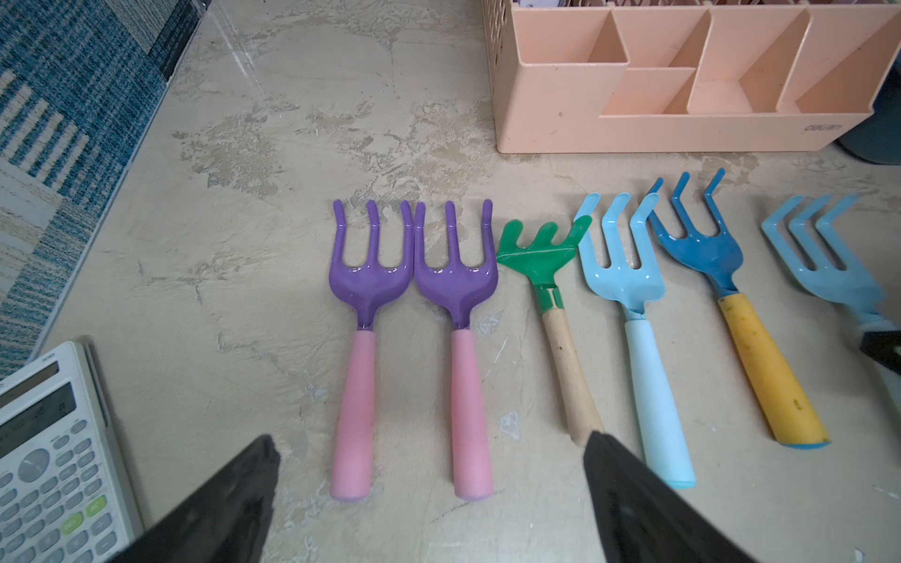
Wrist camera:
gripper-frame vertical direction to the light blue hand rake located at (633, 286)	Down
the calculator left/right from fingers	Left: 23.1 cm
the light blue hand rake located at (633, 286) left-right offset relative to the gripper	Right: 16.6 cm
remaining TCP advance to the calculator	4.9 cm
